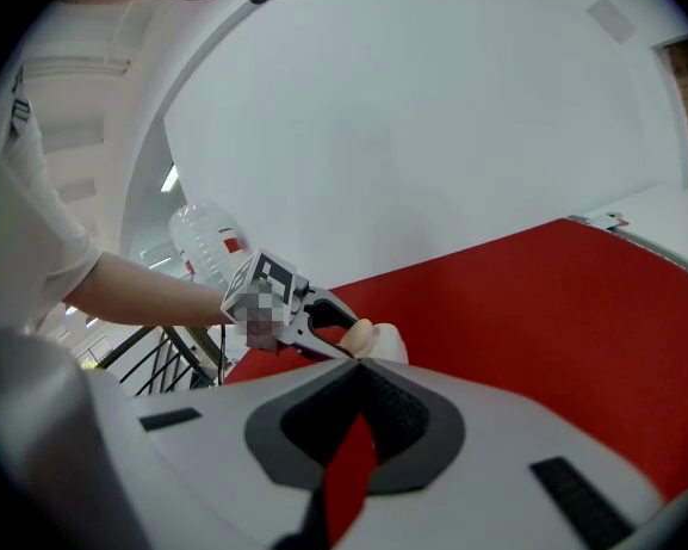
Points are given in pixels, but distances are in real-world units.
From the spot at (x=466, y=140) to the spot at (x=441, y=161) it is 4 in.
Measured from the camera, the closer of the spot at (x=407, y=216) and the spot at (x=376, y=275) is the spot at (x=407, y=216).
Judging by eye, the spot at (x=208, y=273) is 24 in from the camera.
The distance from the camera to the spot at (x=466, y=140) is 15 in.
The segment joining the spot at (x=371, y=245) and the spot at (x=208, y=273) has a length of 24 in.
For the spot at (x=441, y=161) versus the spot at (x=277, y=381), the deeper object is the spot at (x=441, y=161).
